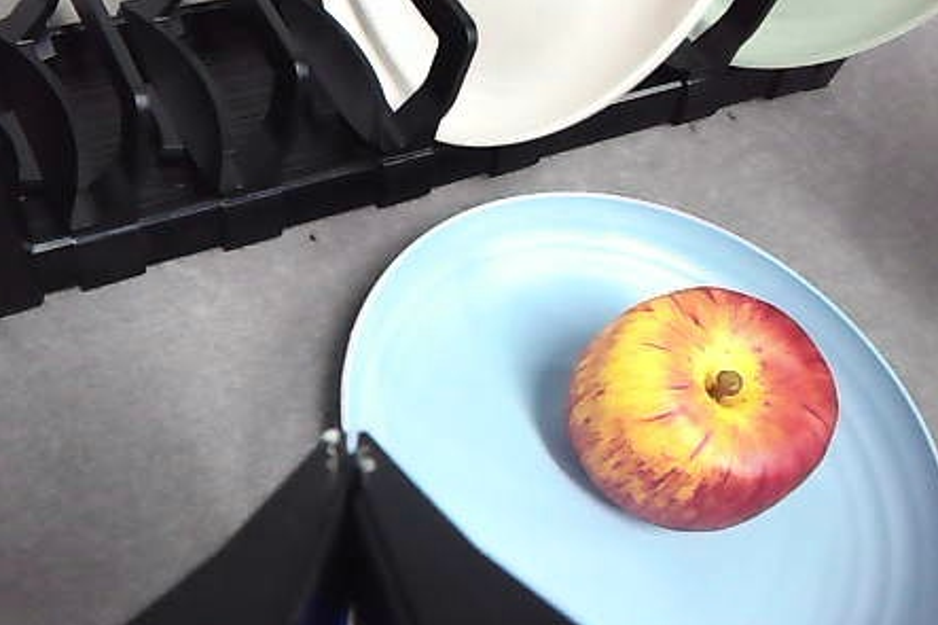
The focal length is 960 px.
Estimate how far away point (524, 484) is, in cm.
31.3
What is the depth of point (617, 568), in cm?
30.1
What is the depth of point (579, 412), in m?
0.300
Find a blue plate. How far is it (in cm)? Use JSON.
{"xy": [471, 333], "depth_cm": 34.5}
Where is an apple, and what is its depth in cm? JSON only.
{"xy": [701, 397], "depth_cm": 27.6}
